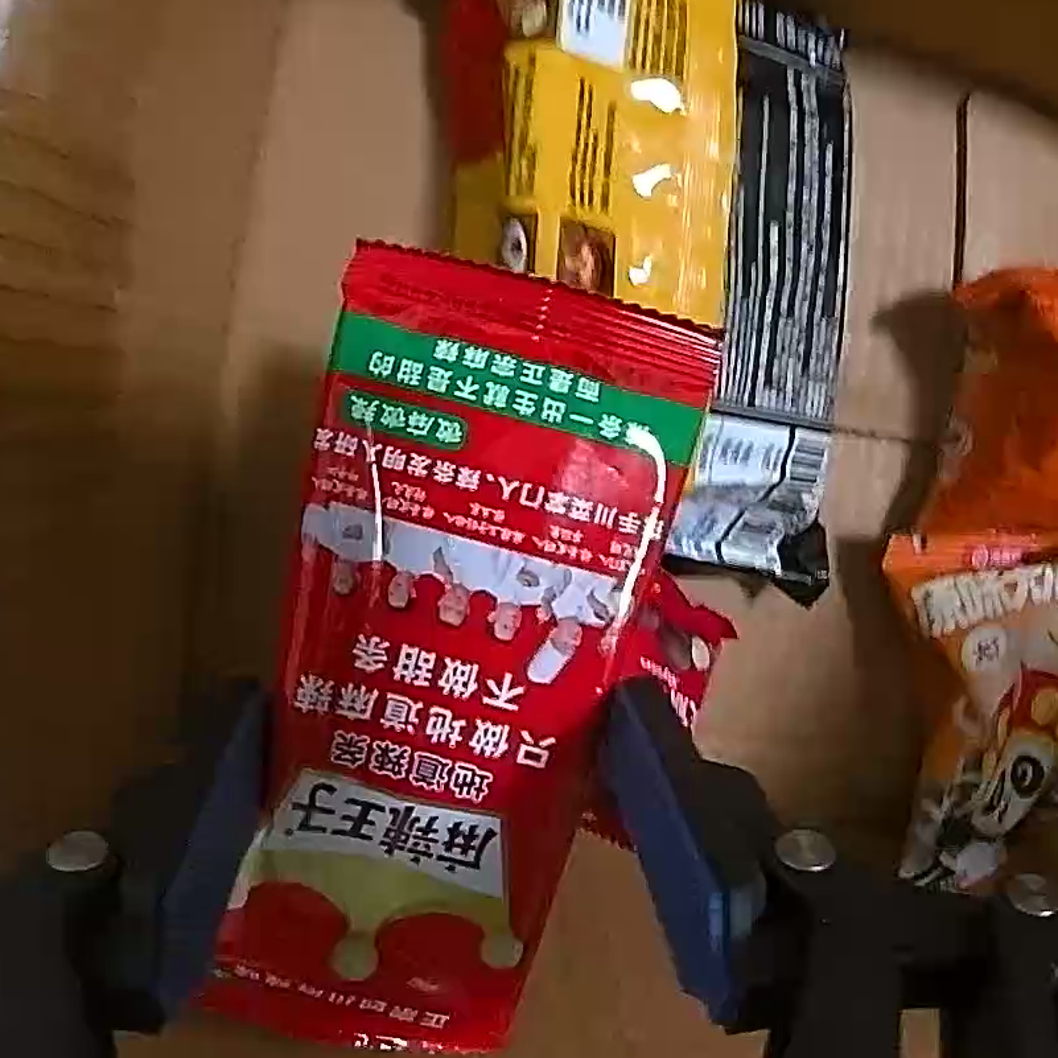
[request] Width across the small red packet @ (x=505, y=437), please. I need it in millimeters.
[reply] 45 millimeters
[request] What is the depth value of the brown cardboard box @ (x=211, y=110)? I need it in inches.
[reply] 6.3 inches
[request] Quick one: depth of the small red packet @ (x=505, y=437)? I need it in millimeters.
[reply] 108 millimeters
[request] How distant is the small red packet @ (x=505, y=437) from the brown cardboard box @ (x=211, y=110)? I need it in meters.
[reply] 0.109 meters
